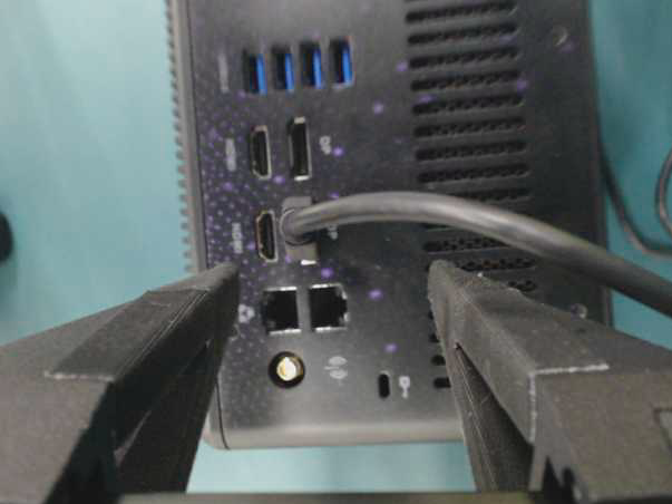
The computer box at x=393, y=128 to pixel x=421, y=461, how far in centimetres? Round it. Leave out the unit.
26
What's the camera's distance to the computer box at x=393, y=128 in centimetres? Round it. Leave out the unit.
20
How far apart are pixel x=186, y=56 and pixel x=99, y=84 in real space, point to point in centimetres? Round it. Leave out the unit.
26
Could you estimate how far pixel x=369, y=182 is from the camera in centimetres? Round it. Leave out the unit.
20
Along the optical axis, what's the offset from pixel x=245, y=342 to pixel x=421, y=461 in centimetres? Round it. Leave out the unit.
20
Which of pixel x=186, y=56 or pixel x=99, y=84 is the shorter distance from the camera?
pixel x=186, y=56
How far does pixel x=283, y=83 lie from the point of view of this shot in centimetres? Round it. Leave out the unit.
21
Please verify whether the lens is less than 31 cm from pixel x=87, y=194.
No.
